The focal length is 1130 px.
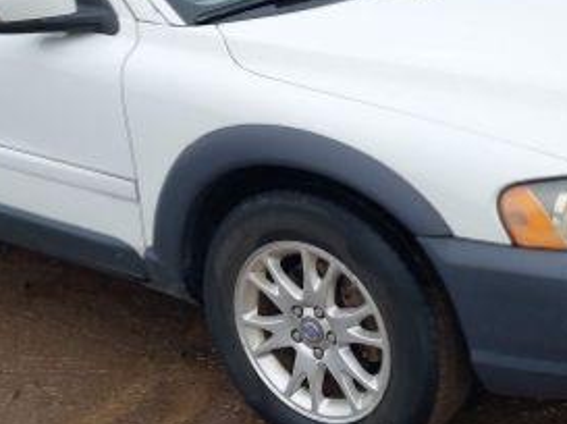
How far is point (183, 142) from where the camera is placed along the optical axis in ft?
9.70

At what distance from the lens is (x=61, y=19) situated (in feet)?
10.1

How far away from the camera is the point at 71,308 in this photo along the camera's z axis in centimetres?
410

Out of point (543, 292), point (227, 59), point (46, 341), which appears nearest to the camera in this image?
point (543, 292)

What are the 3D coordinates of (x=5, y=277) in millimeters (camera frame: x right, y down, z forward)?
(-1089, 256, 4419)

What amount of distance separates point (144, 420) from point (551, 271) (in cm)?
143

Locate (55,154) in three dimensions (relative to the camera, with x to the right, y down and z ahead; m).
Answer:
(-0.67, -0.17, 3.32)

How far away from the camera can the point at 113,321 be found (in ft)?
13.0

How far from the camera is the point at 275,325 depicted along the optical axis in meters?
3.03

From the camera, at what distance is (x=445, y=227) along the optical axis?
254 centimetres

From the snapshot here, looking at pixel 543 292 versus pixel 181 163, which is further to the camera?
pixel 181 163

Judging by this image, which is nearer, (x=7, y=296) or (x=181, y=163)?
(x=181, y=163)

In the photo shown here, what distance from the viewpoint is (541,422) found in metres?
3.17

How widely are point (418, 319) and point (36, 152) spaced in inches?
52.6

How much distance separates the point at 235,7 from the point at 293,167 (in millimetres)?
596

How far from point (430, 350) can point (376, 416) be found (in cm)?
29

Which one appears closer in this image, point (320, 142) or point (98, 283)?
point (320, 142)

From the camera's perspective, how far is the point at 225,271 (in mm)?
3040

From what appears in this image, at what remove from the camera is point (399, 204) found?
2.57 meters

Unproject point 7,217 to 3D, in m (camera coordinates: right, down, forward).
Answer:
(-0.87, 0.02, 3.56)

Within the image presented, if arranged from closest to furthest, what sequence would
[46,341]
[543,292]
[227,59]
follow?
[543,292] < [227,59] < [46,341]

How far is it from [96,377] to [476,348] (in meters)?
1.46

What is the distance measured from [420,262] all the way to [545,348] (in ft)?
1.16
